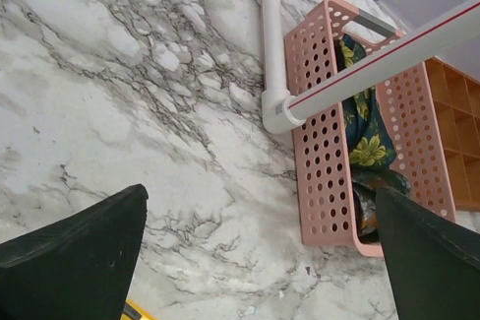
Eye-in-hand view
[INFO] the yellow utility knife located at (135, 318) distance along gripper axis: 0.005 m
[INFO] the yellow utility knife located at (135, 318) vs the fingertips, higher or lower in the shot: lower
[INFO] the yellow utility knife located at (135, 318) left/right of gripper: left
